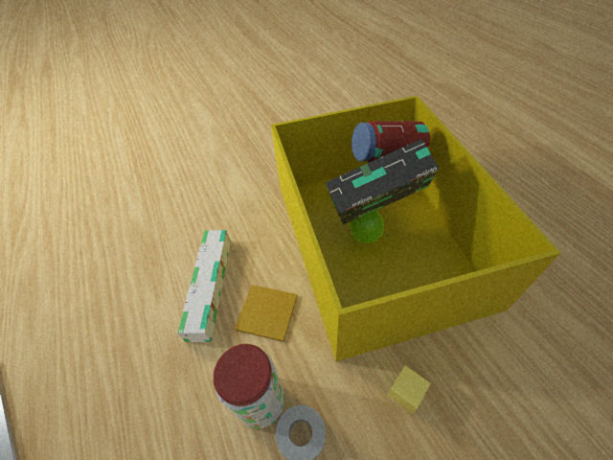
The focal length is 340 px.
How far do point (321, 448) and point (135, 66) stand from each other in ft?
4.223

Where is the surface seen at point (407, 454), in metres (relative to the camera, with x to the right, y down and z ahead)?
(0.134, 0.298, 0.453)

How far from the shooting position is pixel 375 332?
478 mm

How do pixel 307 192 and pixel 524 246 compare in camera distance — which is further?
pixel 307 192

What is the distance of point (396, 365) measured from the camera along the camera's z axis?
525mm

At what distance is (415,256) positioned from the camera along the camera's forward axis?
643 mm

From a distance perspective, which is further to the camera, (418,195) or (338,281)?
(418,195)

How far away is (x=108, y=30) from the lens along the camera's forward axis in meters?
1.403

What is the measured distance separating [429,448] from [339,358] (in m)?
0.163

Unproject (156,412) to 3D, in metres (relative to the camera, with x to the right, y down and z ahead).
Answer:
(-0.219, 0.267, 0.500)

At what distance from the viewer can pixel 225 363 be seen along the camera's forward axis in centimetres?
39.8

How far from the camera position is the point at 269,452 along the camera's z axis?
1.516 ft

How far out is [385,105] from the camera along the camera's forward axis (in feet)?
2.209

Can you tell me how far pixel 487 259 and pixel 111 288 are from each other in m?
0.673

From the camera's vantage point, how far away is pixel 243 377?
0.388 meters

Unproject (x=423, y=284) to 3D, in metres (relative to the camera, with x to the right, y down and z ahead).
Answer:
(0.208, 0.096, 0.606)

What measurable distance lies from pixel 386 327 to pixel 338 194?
0.215m

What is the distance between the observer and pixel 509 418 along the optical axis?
474 millimetres

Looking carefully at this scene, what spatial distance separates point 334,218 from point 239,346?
1.216ft

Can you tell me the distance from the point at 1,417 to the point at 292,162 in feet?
2.054

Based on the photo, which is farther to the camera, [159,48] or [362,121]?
[159,48]

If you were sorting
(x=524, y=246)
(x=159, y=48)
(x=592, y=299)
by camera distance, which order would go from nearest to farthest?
(x=524, y=246) < (x=592, y=299) < (x=159, y=48)

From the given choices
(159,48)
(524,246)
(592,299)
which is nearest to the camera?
(524,246)
